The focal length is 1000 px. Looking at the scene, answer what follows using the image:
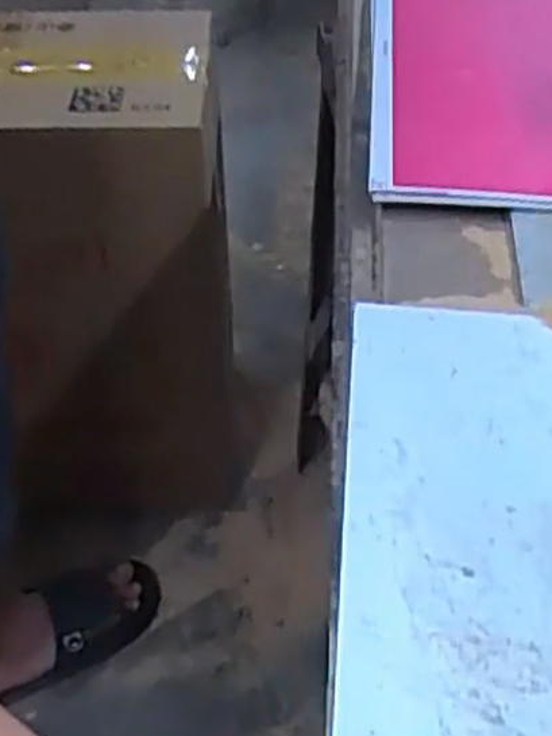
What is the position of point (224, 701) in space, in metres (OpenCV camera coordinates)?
(-0.056, 0.371, 1.172)

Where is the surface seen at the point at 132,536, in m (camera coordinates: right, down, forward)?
(-0.177, 0.208, 1.289)

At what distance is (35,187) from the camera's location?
0.989m

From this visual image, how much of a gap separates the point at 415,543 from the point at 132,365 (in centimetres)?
72.2

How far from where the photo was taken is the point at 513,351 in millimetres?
556

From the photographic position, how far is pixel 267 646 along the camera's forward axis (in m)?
1.205

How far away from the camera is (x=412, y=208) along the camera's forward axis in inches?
26.02

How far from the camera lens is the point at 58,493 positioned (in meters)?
1.260

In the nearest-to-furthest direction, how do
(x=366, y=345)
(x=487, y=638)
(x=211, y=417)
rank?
1. (x=487, y=638)
2. (x=366, y=345)
3. (x=211, y=417)

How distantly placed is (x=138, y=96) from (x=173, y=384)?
354 mm

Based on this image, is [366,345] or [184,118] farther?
[184,118]

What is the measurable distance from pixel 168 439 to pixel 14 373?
0.678 ft

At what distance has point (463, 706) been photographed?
413 millimetres

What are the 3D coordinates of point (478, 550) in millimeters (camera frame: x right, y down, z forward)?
(93, 83, 463)

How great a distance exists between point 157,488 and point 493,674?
0.887 metres

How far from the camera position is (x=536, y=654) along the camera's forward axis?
0.428m

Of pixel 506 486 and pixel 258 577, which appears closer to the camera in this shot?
pixel 506 486

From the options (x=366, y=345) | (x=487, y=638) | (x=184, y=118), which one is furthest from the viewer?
(x=184, y=118)

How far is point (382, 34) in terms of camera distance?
79.9cm

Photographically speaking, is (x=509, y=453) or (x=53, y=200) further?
(x=53, y=200)

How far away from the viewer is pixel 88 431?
1.188 metres

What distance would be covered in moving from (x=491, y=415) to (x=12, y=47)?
76.7 centimetres

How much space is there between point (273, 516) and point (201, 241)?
0.432 m
